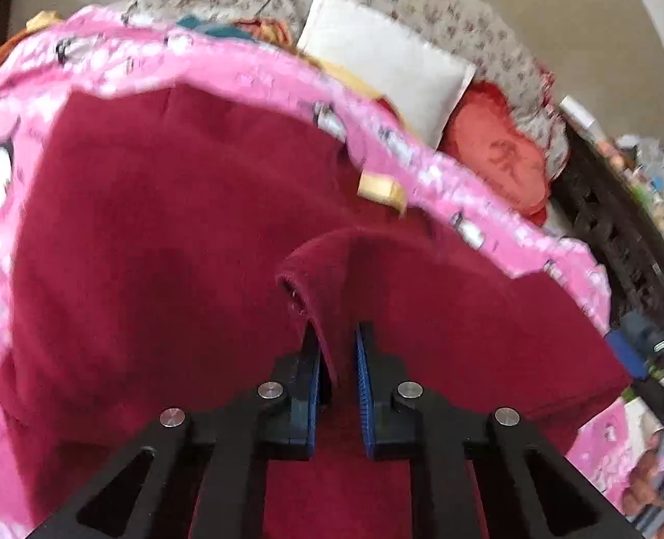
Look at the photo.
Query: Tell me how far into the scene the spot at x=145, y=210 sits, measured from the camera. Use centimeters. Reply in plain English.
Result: It's 10.6 centimetres away.
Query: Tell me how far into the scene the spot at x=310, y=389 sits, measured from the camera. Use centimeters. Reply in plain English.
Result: Close to 8.1 centimetres.
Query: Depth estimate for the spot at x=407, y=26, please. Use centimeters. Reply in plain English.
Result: Maybe 56.2 centimetres.
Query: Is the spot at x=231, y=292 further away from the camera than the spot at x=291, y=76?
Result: No
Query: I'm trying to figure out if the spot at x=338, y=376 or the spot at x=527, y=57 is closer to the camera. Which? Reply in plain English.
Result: The spot at x=338, y=376 is nearer the lens.
